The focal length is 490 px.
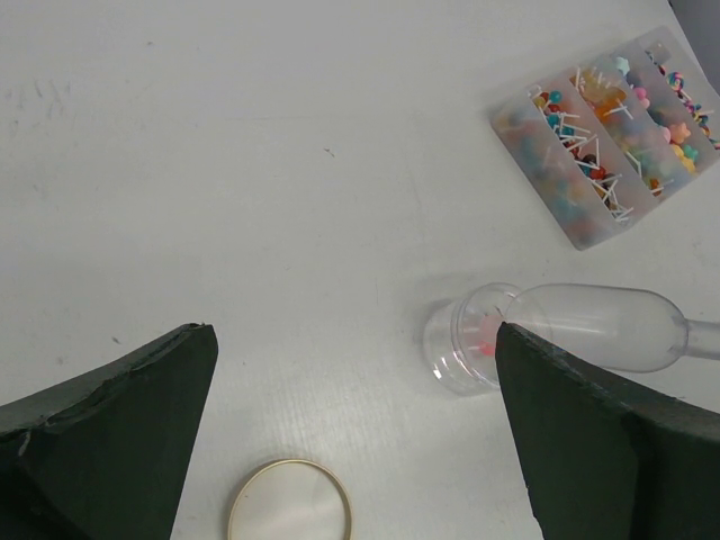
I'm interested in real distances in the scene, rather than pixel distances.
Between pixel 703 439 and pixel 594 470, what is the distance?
29mm

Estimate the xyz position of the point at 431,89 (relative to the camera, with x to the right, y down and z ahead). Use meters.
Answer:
(0.075, -0.189, 0.514)

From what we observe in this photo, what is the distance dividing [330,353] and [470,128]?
287 millimetres

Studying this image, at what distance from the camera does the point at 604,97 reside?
21.68 inches

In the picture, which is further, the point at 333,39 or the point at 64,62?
the point at 333,39

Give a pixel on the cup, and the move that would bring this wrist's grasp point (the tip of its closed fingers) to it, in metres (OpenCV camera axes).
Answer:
[465,338], offset (0.090, 0.037, 0.258)

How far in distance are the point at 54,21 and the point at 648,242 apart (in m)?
0.624

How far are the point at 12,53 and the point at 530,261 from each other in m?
0.482

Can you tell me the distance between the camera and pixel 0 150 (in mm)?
353

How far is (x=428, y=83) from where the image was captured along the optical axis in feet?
1.687

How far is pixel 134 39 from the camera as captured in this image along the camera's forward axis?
41.7 centimetres

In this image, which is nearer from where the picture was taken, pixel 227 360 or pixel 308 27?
pixel 227 360

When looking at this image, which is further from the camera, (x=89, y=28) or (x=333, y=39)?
(x=333, y=39)

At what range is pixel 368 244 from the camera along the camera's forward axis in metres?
0.429

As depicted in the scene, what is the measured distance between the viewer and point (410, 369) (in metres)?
0.406

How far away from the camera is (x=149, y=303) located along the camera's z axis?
353 mm

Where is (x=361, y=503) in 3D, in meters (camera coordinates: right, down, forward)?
(0.001, 0.173, 0.359)

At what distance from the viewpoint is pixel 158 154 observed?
0.391 meters
